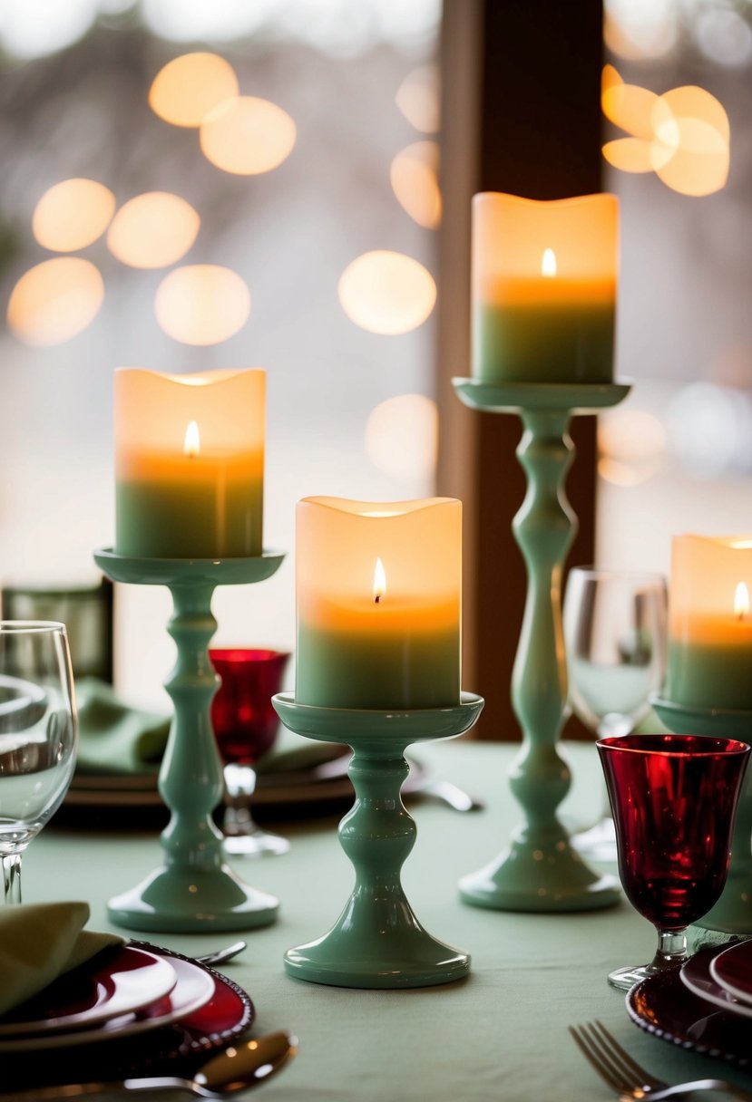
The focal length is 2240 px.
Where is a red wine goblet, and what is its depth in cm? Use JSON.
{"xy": [670, 831], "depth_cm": 97.9}
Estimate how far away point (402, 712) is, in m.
1.02
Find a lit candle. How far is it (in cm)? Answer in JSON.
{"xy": [379, 603], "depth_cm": 103.3}
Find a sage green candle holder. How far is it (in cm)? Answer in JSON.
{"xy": [542, 652], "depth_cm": 121.0}
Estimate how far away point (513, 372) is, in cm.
118.7
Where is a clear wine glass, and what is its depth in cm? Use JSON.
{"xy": [612, 662], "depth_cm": 132.6}
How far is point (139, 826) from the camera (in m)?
1.28
